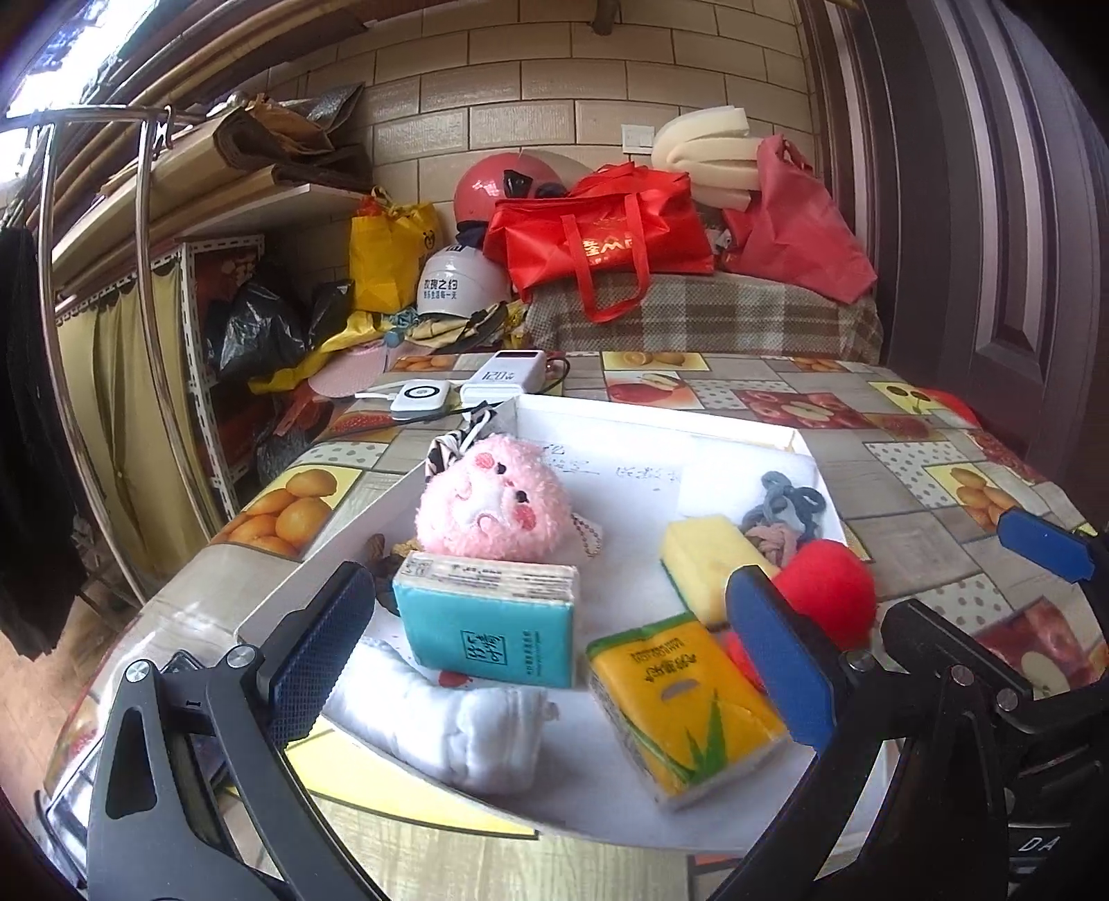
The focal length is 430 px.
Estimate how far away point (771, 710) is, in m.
0.116
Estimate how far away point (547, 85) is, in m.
0.800
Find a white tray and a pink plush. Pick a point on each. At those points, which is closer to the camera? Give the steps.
White tray: at (624, 416), depth ≈ 34.5 cm
Pink plush: at (485, 506), depth ≈ 18.8 cm
Comparison: 18.8 < 34.5
Answer: pink plush
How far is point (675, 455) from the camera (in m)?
0.329
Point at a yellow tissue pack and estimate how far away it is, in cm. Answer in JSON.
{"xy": [683, 714], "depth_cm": 12.0}
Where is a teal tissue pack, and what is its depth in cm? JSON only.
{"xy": [488, 624], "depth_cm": 15.2}
